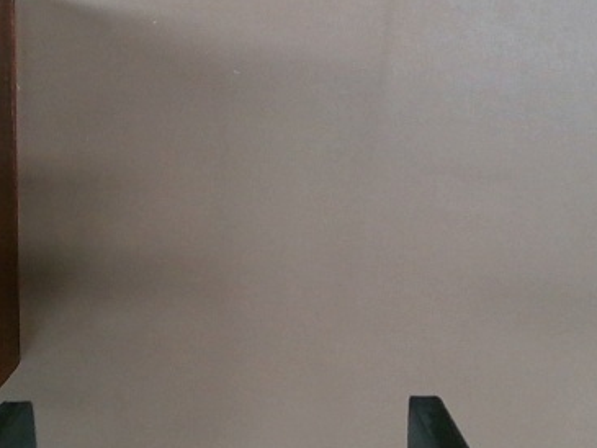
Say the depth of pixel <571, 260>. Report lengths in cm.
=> Roughly 59 cm.
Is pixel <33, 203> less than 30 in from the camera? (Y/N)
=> Y
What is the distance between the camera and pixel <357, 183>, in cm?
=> Pixel <357, 183> sits about 56 cm away.
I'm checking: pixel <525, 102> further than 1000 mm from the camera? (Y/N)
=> N
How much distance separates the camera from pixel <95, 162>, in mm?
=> Looks like 550 mm.
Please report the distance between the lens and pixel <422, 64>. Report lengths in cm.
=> 54 cm.
